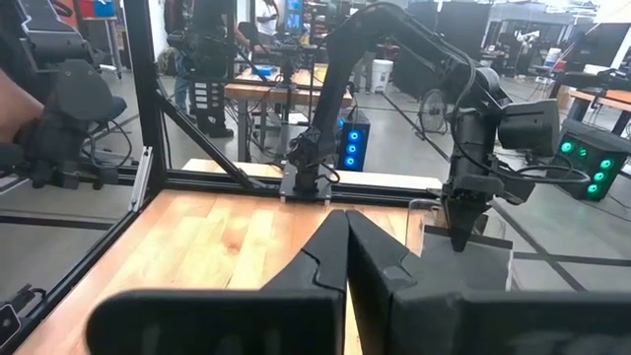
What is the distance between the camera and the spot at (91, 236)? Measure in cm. ~182.1cm
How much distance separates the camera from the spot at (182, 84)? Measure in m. ~2.084m
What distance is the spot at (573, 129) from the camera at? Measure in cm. ~324.4cm
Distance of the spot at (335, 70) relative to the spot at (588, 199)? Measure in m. ~3.571m
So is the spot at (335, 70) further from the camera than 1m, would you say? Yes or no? No
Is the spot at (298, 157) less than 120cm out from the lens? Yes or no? Yes
